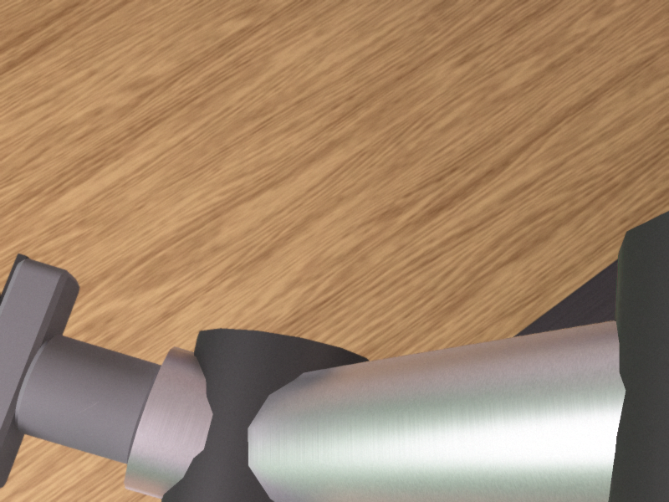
shallower of the point at [180, 372] and the point at [535, 468]: The point at [535, 468]
the point at [411, 345] or the point at [404, 457] farther away: The point at [411, 345]
the point at [404, 457] to the point at [411, 345] dist: 50.4 in
measured depth of the point at [136, 140]: 68.4 in
deeper of the point at [20, 324] and the point at [302, 2]: The point at [302, 2]
range the point at [535, 468] to the point at [180, 372]: 8.3 in
